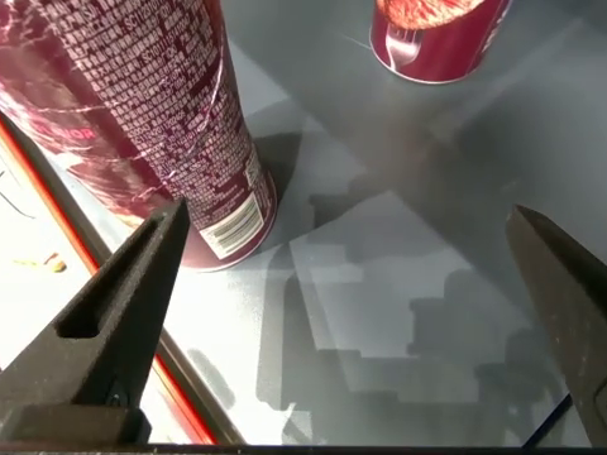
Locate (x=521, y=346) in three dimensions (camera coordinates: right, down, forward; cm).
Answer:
(9.4, 5.1, 17.1)

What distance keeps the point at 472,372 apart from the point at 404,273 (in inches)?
1.97

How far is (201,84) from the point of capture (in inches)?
3.82

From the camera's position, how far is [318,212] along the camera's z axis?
0.666ft

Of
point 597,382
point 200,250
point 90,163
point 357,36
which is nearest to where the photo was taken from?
point 597,382

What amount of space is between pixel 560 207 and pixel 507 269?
4.5cm

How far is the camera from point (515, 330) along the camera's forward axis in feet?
0.569

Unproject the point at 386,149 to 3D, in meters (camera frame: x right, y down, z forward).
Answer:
(0.044, -0.041, 0.215)

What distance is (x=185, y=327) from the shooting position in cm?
18.6

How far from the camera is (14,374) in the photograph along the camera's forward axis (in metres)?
0.069

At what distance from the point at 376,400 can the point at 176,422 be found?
0.273 feet

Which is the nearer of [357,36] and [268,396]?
[268,396]

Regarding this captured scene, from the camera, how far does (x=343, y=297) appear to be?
7.27 inches

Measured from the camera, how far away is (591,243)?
0.187 m

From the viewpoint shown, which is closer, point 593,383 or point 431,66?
point 593,383

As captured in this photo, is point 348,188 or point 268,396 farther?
point 348,188

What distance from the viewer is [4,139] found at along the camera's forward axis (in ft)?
0.767

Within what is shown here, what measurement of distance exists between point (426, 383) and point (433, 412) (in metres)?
0.011

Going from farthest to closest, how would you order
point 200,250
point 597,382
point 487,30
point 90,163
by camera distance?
point 487,30 → point 200,250 → point 90,163 → point 597,382

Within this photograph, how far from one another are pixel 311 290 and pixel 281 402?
0.161 ft

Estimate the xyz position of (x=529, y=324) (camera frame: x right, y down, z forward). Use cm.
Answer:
(9.9, 4.2, 17.4)

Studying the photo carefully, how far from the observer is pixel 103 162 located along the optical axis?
99 millimetres

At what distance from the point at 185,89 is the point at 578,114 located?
0.711 feet
